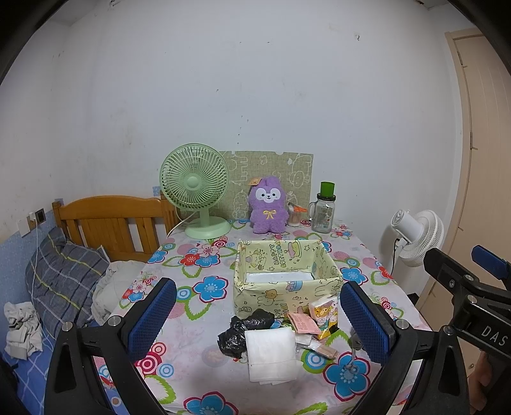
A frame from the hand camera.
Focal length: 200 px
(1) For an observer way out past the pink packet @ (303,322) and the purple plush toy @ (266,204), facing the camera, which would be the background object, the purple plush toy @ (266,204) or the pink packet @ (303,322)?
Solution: the pink packet
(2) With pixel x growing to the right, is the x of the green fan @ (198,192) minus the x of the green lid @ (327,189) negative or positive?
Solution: negative
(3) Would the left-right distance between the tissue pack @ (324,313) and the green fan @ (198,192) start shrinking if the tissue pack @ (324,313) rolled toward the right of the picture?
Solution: no
